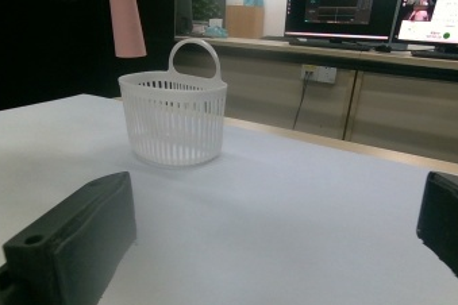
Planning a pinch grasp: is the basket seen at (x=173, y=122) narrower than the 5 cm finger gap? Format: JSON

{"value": false}

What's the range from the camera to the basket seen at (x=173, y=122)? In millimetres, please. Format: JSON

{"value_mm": 325}

